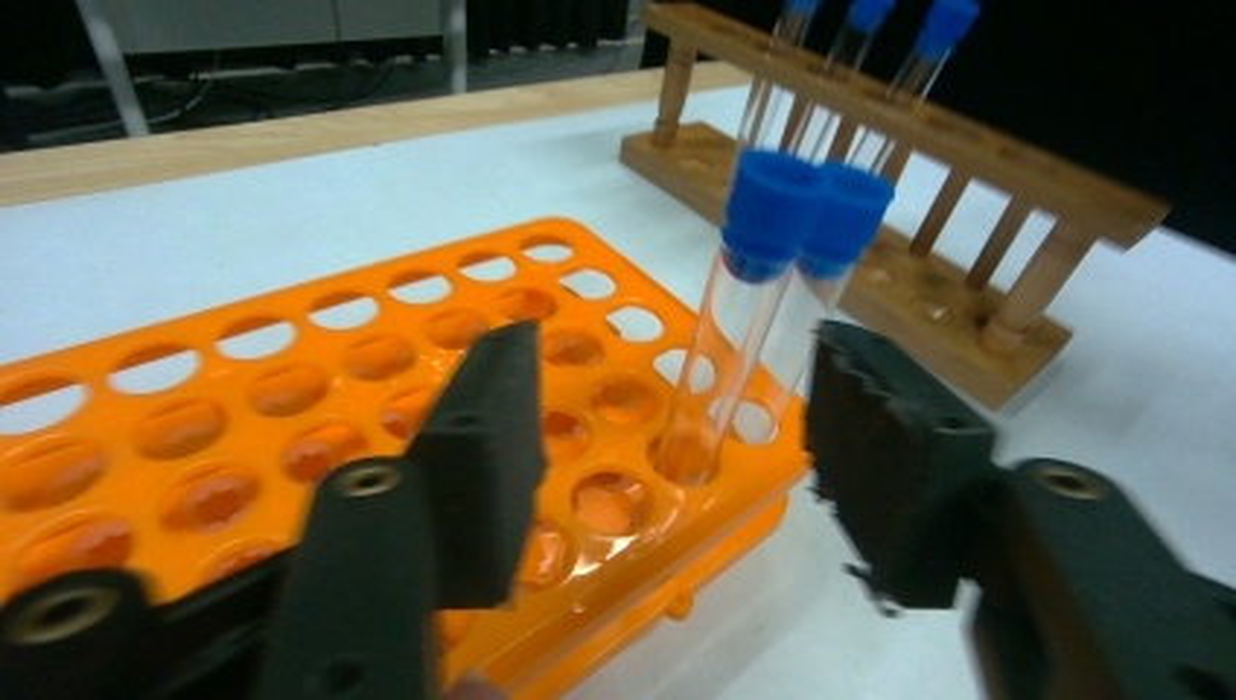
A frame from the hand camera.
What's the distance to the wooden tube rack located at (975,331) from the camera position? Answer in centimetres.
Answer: 26.9 cm
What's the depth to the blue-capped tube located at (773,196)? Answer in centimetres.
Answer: 10.2 cm
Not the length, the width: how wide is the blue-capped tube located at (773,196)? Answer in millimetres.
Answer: 14 mm
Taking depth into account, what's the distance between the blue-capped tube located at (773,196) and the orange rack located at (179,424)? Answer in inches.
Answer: 5.3 in
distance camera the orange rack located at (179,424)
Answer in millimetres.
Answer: 140 mm
